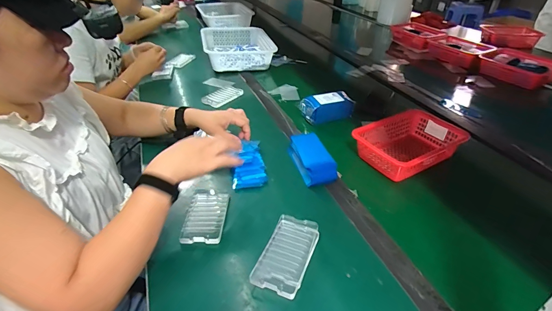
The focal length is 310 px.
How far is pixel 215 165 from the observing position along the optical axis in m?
0.50

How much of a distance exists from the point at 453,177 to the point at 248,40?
1032 millimetres

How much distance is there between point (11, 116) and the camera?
0.43 meters

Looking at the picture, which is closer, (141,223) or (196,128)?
(141,223)

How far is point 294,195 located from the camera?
24.11 inches

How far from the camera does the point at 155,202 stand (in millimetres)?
448

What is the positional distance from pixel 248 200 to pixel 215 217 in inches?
3.13

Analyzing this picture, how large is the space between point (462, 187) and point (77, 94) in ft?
2.70

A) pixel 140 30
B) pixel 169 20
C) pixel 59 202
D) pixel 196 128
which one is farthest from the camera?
pixel 169 20

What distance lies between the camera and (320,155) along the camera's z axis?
0.64m

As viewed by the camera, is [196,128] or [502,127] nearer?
[196,128]

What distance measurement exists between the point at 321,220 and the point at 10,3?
527 mm

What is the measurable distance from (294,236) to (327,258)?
61 mm

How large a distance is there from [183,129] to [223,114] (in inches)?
4.11

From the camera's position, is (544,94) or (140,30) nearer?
(544,94)

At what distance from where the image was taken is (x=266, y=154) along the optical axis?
0.70m

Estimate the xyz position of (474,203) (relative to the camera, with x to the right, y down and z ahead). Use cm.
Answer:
(44.6, 10.8, 69.8)

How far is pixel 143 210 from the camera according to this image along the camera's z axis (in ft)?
1.43

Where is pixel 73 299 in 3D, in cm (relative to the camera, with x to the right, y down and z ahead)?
(-25.1, 17.9, 38.6)

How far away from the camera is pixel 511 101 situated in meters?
1.09

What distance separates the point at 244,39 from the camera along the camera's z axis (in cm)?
140.0

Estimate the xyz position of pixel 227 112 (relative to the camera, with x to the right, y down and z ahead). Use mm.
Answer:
(-111, -98, 711)

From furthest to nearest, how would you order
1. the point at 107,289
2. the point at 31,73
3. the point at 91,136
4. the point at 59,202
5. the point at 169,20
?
the point at 169,20 → the point at 91,136 → the point at 31,73 → the point at 59,202 → the point at 107,289
